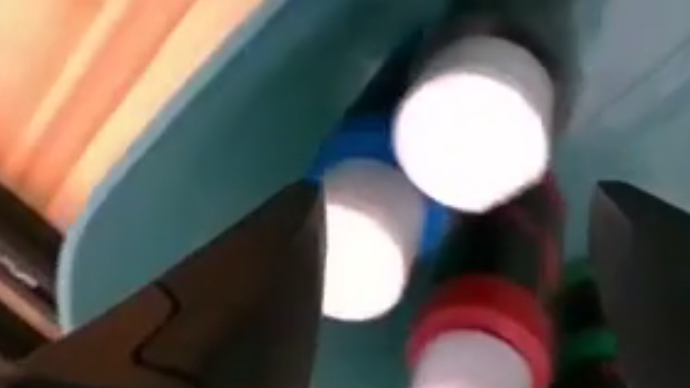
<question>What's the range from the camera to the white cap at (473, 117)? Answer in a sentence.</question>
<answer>Measured from the camera, the white cap at (473, 117) is 13.1 cm away.</answer>
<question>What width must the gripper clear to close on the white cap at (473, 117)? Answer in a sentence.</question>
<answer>Width-wise, the white cap at (473, 117) comes in at 2.5 cm.</answer>
